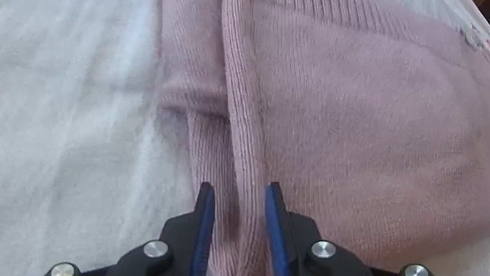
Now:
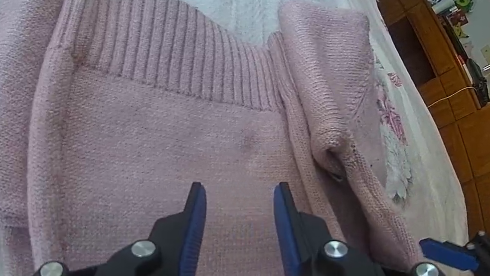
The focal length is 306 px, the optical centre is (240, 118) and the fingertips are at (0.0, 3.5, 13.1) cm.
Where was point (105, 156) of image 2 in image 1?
[286, 59]
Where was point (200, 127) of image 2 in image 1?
[356, 44]
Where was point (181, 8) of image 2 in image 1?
out of view
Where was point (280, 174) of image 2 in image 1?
[427, 85]
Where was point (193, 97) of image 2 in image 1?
[345, 24]
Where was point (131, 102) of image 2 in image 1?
[299, 23]
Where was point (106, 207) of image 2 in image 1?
[293, 95]
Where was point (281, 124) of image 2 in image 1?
[418, 49]
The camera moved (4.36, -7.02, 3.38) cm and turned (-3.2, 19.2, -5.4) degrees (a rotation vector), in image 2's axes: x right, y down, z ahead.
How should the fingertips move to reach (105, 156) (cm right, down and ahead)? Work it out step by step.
Same point in image 1: (286, 59)
Lens distortion: noticeable, but triangulation still works here
With the camera's turn undone = (286, 59) rotated by (3.2, -19.2, 5.4) degrees = (189, 40)
Disparity in y = 40 - 156 = -116 px
Pixels from centre = 40 - 118 = -78 px
Depth = (focal length · move down - pixels from centre · move ahead) / disparity = (306 · (-7.02) - (-78) · 3.38) / (-116) = (-2148.12 - (-263.64)) / (-116) = -1884.48 / (-116) = 16.2 cm
Right of the camera ≈ -7.8 cm
Down from the camera ≈ 2.2 cm
From the fingertips = (right, down, depth) - fingertips = (-7.8, 2.2, 16.2) - (0.0, 3.5, 13.1) = (-7.8, -1.3, 3.1) cm
Between the fingers? no
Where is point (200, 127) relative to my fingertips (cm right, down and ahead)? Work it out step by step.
Same point in image 1: (356, 44)
Lens distortion: noticeable, but triangulation still works here
With the camera's turn undone = (356, 44) rotated by (3.2, -19.2, 5.4) degrees = (256, 37)
Disparity in y = 37 - 127 = -90 px
Pixels from centre = 37 - 118 = -81 px
Depth = (focal length · move down - pixels from centre · move ahead) / disparity = (306 · (-7.02) - (-81) · 3.38) / (-90) = (-2148.12 - (-273.78)) / (-90) = -1874.34 / (-90) = 20.8 cm
Right of the camera = (x - centre x) · depth / focal length = (200 - 240) · 20.8 / 306 = -2.7 cm
Down from the camera = (y - centre y) · depth / focal length = (127 - 118) · 20.8 / 306 = 0.6 cm
From the fingertips = (right, down, depth) - fingertips = (-2.7, 0.6, 20.8) - (0.0, 3.5, 13.1) = (-2.7, -2.9, 7.7) cm
Between the fingers? no
